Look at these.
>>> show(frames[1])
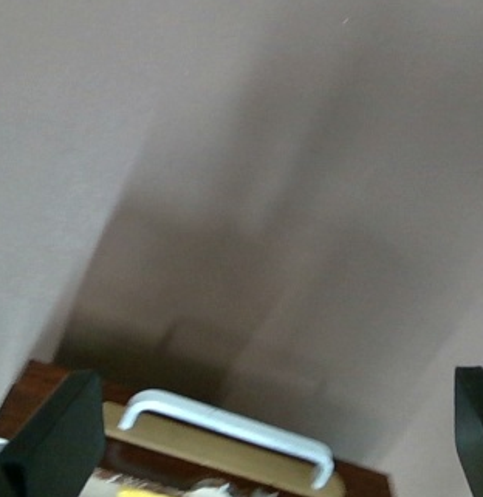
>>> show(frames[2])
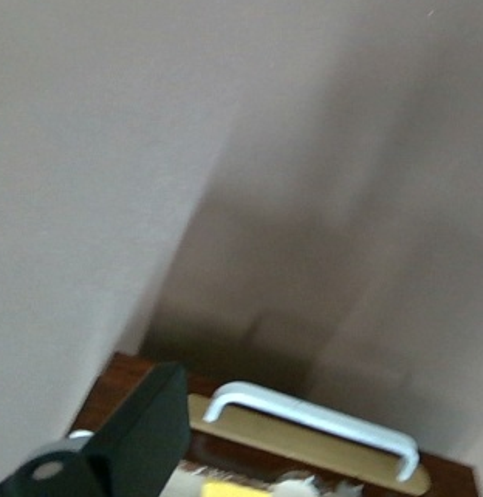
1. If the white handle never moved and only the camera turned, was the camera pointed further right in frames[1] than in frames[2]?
Yes.
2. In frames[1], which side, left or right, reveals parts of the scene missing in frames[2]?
Right.
